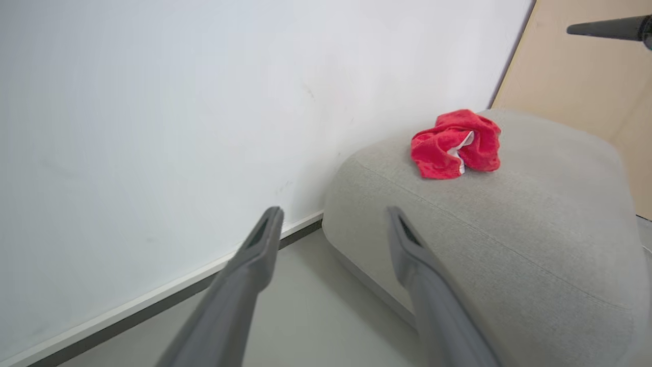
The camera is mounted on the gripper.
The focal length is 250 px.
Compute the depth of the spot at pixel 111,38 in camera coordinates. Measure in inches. 11.2
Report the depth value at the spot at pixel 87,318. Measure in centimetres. 42.5
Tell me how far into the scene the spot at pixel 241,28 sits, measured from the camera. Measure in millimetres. 381
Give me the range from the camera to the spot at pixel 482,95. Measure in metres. 1.302
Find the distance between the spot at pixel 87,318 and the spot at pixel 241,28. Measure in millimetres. 572
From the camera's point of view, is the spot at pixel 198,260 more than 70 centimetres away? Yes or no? no
